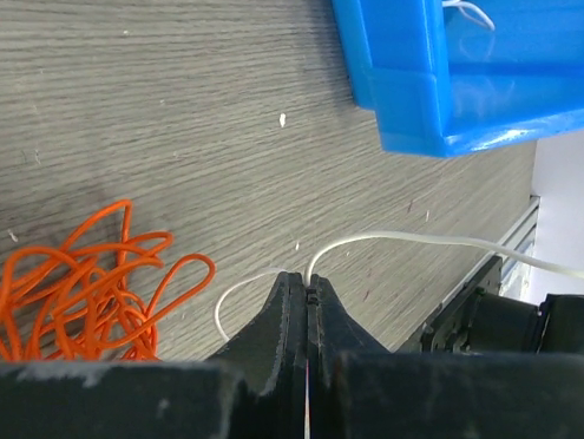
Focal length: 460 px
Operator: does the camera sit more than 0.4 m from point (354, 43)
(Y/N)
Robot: N
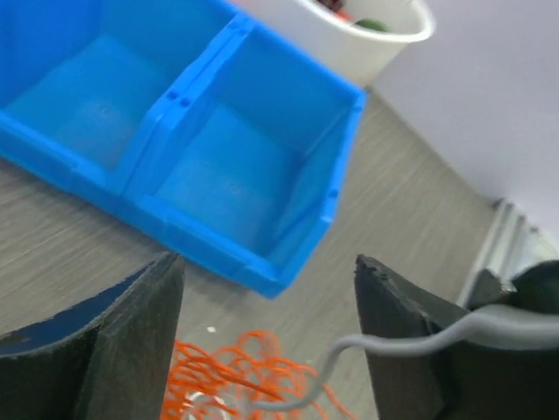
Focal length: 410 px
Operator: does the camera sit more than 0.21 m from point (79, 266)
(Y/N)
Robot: Y
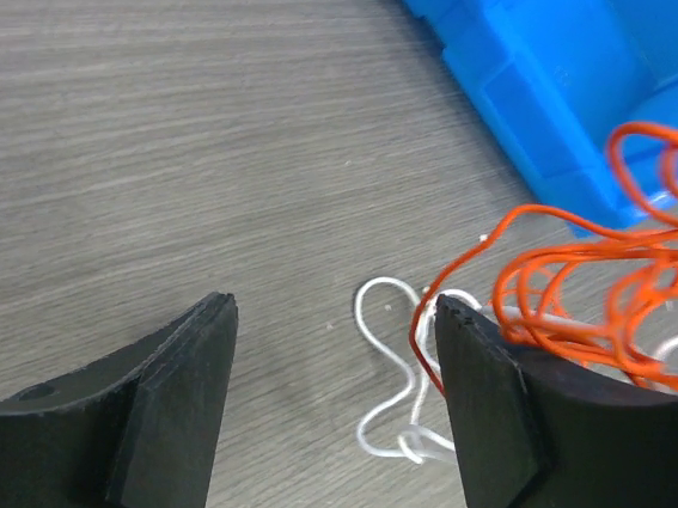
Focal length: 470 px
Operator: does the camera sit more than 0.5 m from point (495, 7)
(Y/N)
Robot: N
